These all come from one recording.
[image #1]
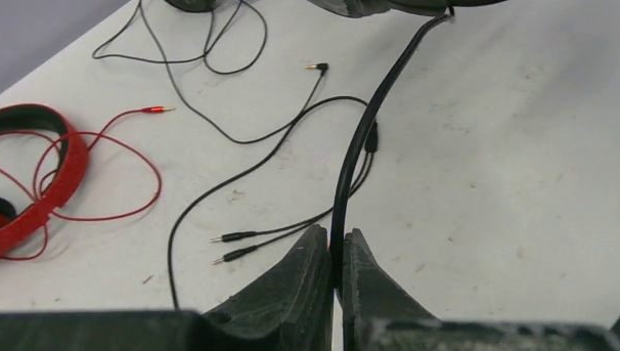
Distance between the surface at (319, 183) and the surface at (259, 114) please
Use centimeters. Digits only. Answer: 11.9
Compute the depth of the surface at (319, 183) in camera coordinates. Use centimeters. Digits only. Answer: 47.7
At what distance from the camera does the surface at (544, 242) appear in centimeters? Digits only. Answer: 40.4
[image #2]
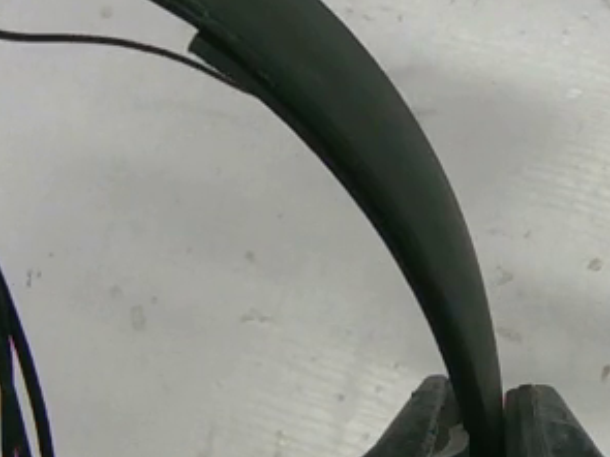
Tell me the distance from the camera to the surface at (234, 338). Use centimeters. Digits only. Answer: 41.3
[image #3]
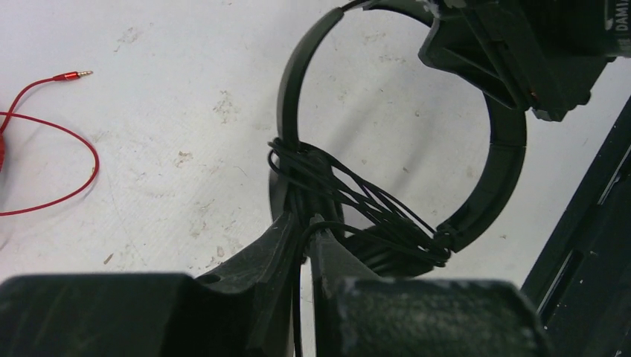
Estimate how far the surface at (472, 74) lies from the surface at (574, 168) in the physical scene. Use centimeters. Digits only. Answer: 24.0
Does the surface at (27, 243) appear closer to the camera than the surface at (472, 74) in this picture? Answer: no
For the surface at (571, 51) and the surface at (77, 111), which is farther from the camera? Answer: surface at (77, 111)
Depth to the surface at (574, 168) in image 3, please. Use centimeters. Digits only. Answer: 32.9
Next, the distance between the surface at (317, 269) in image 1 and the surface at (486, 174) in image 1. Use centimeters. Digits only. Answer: 38.6
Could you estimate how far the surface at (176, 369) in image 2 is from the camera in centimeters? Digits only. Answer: 42.4
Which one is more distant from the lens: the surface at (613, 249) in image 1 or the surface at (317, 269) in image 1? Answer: surface at (613, 249) in image 1
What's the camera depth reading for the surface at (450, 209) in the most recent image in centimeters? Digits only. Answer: 32.3
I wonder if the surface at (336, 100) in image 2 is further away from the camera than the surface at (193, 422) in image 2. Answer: no
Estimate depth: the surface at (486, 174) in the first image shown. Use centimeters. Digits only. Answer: 44.3
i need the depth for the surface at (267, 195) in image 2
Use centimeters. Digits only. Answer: 41.1
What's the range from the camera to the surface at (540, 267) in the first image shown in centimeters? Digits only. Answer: 39.5
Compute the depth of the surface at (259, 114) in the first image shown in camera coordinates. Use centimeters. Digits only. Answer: 53.0
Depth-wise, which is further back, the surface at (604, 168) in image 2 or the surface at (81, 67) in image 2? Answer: surface at (81, 67) in image 2
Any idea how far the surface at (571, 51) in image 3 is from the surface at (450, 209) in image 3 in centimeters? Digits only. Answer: 23.1
